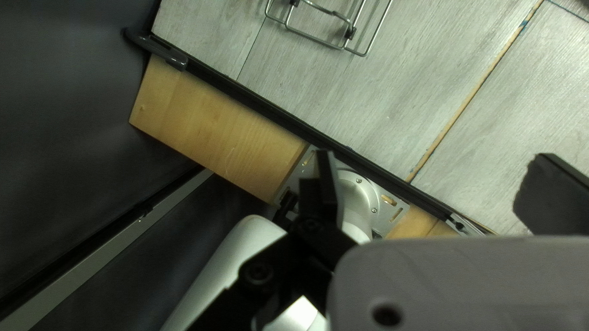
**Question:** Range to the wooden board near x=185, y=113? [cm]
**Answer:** Depth: 55.6 cm.

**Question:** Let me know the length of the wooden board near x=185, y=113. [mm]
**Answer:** I'd guess 289 mm.

